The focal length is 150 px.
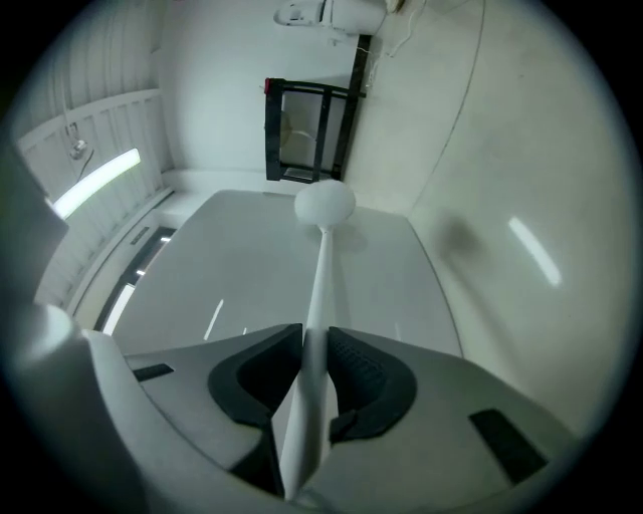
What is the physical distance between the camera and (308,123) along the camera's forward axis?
1417 mm

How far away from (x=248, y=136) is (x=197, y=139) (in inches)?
31.94

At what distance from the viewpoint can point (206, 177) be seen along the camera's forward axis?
68.57 inches

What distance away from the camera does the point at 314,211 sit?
237 millimetres

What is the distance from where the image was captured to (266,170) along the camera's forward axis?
1.443 meters

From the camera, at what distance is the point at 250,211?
0.335 m

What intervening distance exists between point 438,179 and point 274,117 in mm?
1446

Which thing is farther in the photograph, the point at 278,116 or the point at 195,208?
the point at 195,208

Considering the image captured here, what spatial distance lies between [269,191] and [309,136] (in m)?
0.878

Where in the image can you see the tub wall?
[501,201]

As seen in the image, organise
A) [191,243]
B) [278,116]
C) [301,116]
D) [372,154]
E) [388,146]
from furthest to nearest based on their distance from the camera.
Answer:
1. [301,116]
2. [278,116]
3. [372,154]
4. [388,146]
5. [191,243]

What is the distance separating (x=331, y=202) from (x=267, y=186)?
196.8cm

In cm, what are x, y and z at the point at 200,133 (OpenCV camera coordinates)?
(-159.9, -161.9, 139.2)

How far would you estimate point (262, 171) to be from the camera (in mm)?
1811

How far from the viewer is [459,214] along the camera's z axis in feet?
0.839

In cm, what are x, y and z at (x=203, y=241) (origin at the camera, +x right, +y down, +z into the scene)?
(-22.3, -2.3, 25.0)

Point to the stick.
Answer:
(318, 282)

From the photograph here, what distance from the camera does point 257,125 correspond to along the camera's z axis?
1.427 m

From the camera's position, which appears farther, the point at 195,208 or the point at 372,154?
the point at 195,208
